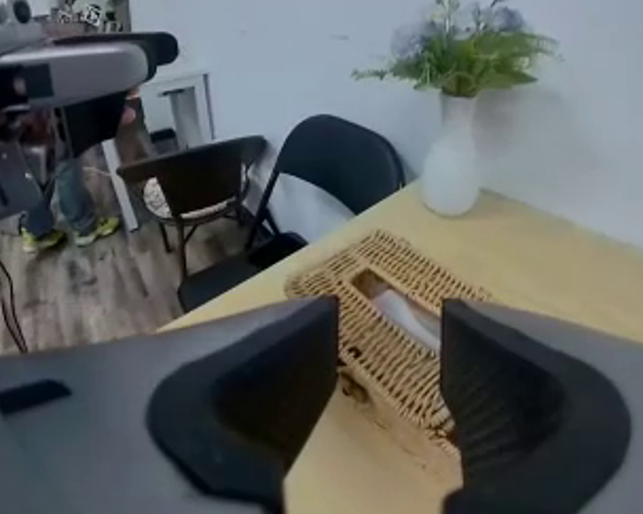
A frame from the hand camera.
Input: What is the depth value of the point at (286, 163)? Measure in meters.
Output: Approximately 0.896 meters
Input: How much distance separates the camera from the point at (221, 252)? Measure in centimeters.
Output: Approximately 158.4 centimeters
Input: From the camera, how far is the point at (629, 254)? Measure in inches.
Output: Approximately 14.3 inches
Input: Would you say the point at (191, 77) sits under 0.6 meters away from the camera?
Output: No
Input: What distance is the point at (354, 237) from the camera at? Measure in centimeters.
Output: Approximately 49.5 centimeters
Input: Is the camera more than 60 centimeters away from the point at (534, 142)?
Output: No
